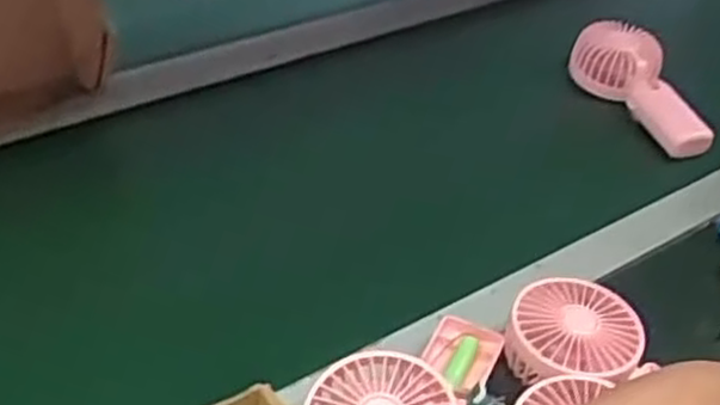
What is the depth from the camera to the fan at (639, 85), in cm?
86.0
